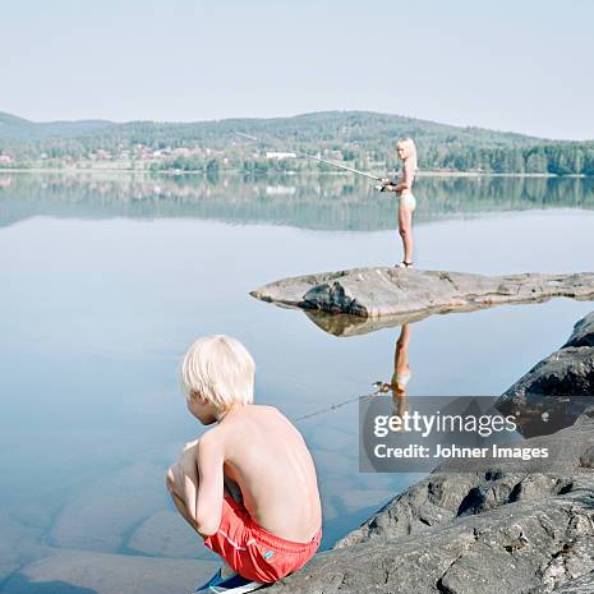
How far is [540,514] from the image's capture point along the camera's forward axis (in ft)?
13.3

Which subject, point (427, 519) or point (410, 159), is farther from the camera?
point (410, 159)

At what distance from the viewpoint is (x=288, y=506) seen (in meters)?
3.90

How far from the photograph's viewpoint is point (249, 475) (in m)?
3.85

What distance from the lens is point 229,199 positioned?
1939 inches

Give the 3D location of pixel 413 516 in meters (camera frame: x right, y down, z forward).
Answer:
(0.60, 1.14, 5.22)

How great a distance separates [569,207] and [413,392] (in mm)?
36550

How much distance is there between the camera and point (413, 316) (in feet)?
46.0

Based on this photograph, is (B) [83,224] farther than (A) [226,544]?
Yes

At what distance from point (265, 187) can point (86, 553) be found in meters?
64.9

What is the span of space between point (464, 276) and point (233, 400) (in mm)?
11967

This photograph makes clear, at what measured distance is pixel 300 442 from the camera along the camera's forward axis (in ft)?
13.3

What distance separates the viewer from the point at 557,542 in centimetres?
390

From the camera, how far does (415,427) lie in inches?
325

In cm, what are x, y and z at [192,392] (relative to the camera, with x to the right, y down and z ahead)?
(-40, 37, 388)

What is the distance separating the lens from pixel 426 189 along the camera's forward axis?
66.9m

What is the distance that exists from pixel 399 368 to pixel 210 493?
686 centimetres

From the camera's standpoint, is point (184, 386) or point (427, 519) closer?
point (184, 386)

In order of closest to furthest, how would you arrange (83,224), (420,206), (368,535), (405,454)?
(368,535) < (405,454) < (83,224) < (420,206)

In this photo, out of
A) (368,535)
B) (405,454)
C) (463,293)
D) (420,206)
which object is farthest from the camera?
(420,206)

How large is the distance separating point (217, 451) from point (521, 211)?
37915mm

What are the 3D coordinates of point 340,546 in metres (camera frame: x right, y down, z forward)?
(0.22, 1.25, 5.08)

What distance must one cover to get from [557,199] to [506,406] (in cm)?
4611
